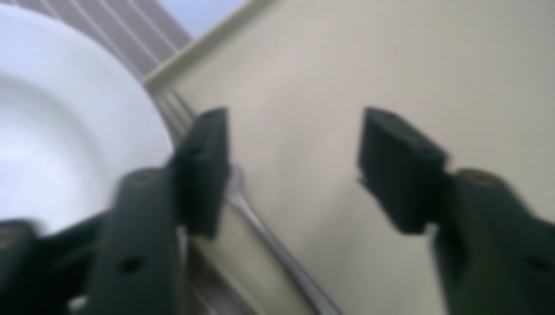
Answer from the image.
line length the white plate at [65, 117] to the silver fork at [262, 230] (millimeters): 109
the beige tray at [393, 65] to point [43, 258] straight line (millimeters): 184
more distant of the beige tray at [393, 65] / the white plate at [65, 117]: beige tray
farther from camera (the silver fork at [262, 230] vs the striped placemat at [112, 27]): striped placemat
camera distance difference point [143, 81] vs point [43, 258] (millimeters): 88
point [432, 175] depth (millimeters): 81
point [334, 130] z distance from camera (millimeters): 161
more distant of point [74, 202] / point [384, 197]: point [74, 202]
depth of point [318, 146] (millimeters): 158
